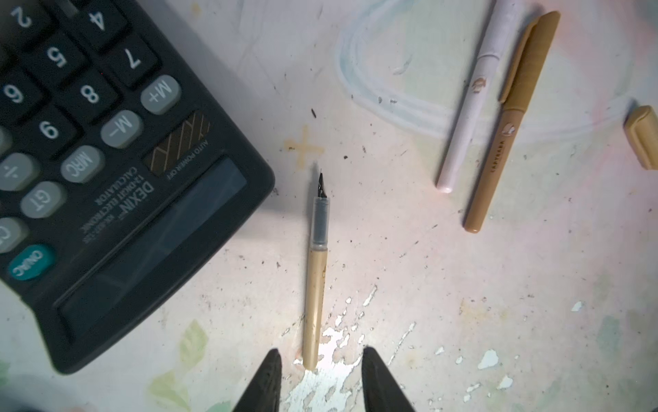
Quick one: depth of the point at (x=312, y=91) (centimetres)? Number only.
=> 13.5
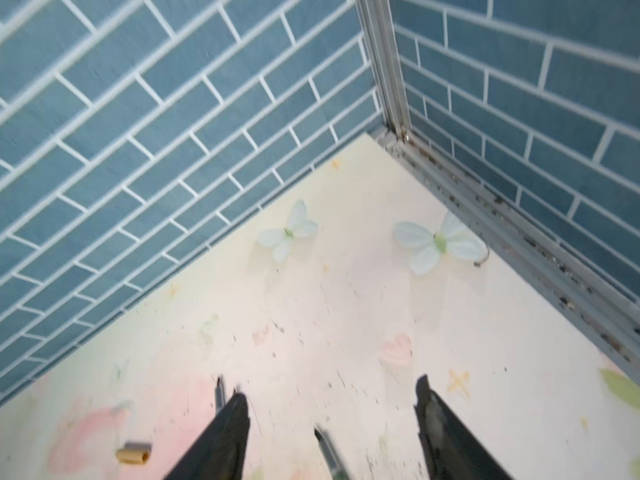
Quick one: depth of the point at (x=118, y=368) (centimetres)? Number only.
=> 47.9
